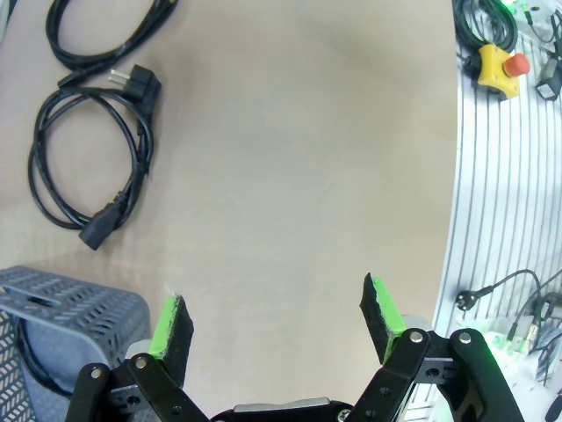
| more remote of the yellow emergency-stop button @ column 500, row 64 and the point at column 178, row 144 | yellow emergency-stop button @ column 500, row 64 |
| more remote of the point at column 53, row 325 and the point at column 39, row 205 | point at column 39, row 205 |
| more remote of the point at column 479, row 312 and the point at column 13, row 120 | point at column 479, row 312 |
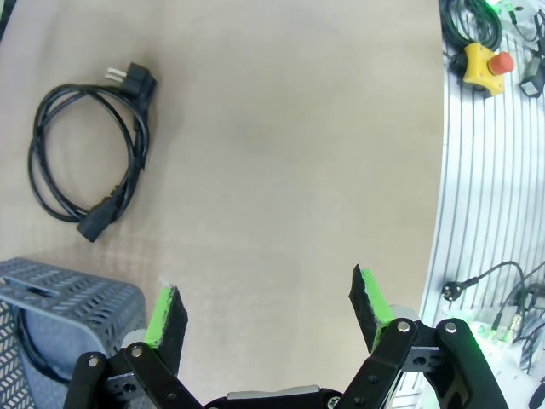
| more remote of the point at column 406, row 140 and the yellow emergency-stop button @ column 481, row 60 | yellow emergency-stop button @ column 481, row 60 |
| more remote of the point at column 389, row 43 and the point at column 473, row 277 | point at column 473, row 277 |
| more remote of the point at column 199, row 121 and the point at column 476, row 384 | point at column 199, row 121 |
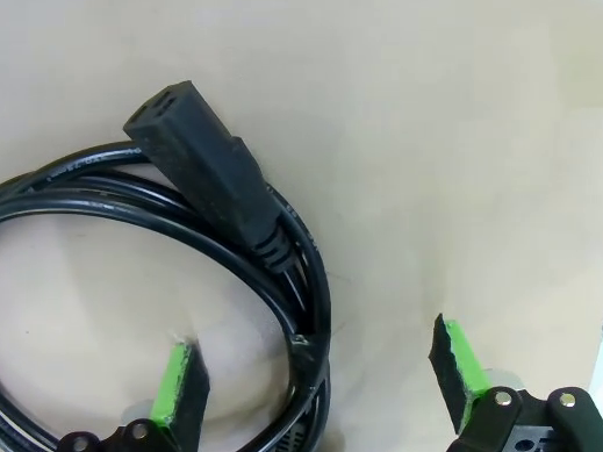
| more remote of the point at column 222, row 116 and the chunky connector @ column 203, row 166 | point at column 222, row 116 |
| more remote of the point at column 483, row 181 and the point at column 217, row 249 | point at column 483, row 181 |
| more remote of the point at column 454, row 354 and the point at column 186, row 289 | point at column 186, row 289 |
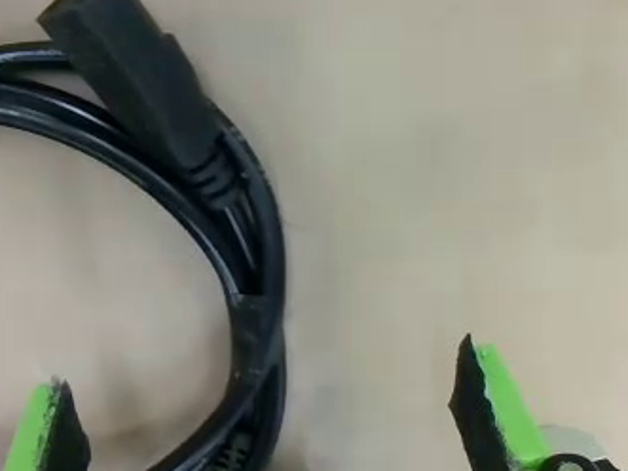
| more remote of the point at column 387, row 221 and the point at column 499, row 458 | point at column 387, row 221 |
| more remote of the point at column 222, row 160 and the point at column 431, row 219 | point at column 431, row 219 |
| more remote of the point at column 420, row 171 and the point at column 606, row 413 | point at column 606, row 413 |
